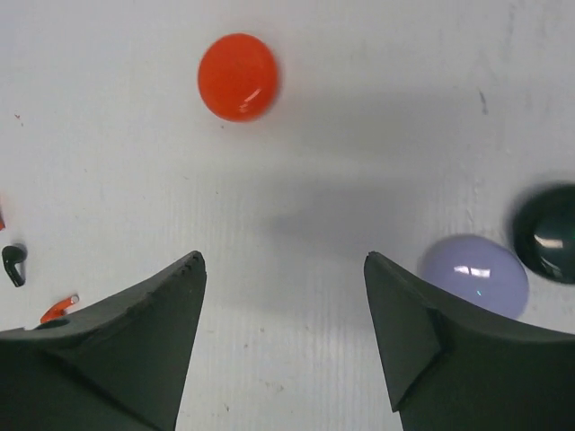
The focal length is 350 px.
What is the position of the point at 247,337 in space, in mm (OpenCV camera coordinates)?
(-27, 78, 227)

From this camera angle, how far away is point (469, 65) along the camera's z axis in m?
0.184

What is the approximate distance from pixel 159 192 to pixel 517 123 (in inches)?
8.54

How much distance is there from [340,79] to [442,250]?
11.2 centimetres

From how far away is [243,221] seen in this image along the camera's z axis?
0.222 m

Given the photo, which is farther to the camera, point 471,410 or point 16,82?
point 16,82

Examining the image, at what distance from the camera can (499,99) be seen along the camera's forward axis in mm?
182

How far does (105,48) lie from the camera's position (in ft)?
0.788

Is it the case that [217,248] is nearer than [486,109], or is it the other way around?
[486,109]

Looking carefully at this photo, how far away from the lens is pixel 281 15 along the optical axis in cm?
20.8

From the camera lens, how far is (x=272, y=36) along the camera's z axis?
210 millimetres

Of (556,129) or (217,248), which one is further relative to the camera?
(217,248)

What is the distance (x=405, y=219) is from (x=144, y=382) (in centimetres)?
15.6

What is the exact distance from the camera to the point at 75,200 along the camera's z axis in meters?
0.255

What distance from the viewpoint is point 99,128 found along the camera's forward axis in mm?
246

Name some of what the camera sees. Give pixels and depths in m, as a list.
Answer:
- lavender case (475, 274): 0.181 m

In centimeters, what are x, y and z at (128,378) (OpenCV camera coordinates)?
(-3.6, 3.6, 7.8)

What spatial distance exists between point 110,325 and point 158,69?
205 mm
